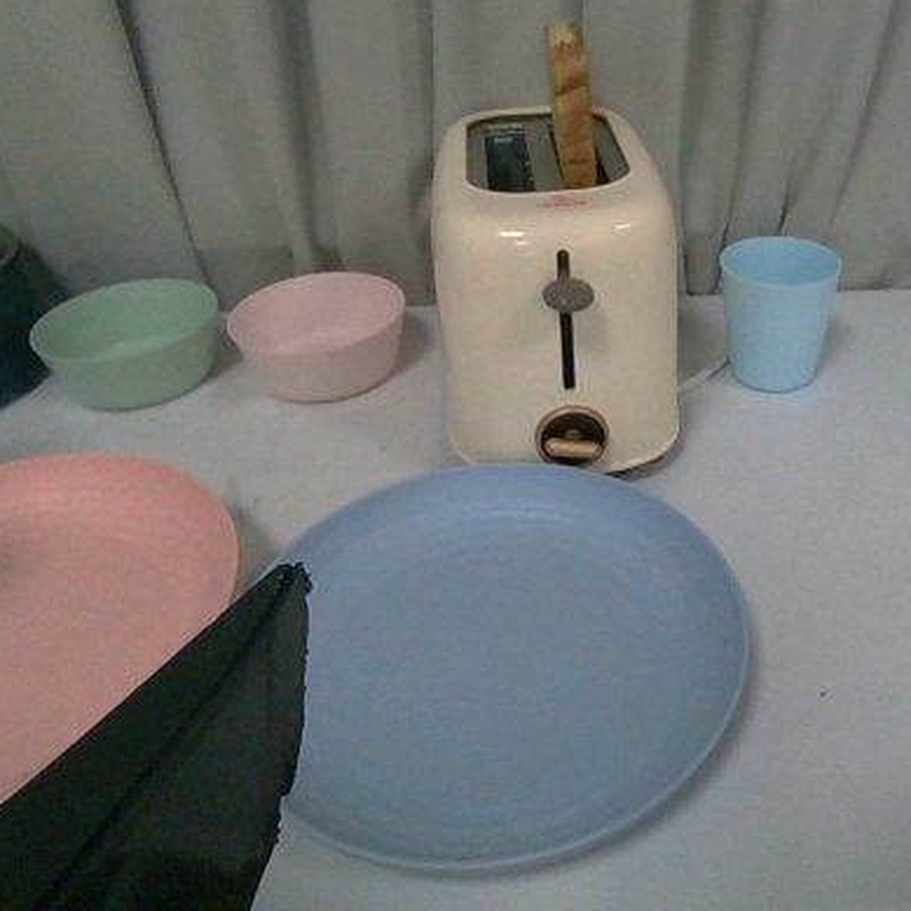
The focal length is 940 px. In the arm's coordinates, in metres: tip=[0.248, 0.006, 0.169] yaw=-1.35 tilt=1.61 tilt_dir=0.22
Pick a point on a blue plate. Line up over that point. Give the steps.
Blue plate: pixel (518, 654)
Going straight down, the gripper lands: below the image
Offset right in the image ≈ -0.042 m
Offset up in the image ≈ 0.237 m
Image right, in the arm's axes = (cos(yaw), sin(yaw)) = (cos(-1.35), sin(-1.35)) = (0.219, -0.976)
Image up, in the arm's axes = (-sin(yaw), cos(yaw)) = (0.976, 0.219)
Move = offset right * image right + offset up * image up = -0.042 * (0.219, -0.976) + 0.237 * (0.976, 0.219) = (0.222, 0.093) m
Goal = tip + move = (0.248, 0.006) + (0.222, 0.093) = (0.470, 0.099) m
Length of the move = sqrt(0.222^2 + 0.093^2) = 0.241 m
Lined up already (within 0.02 m)? 0.241 >= 0.02, so no
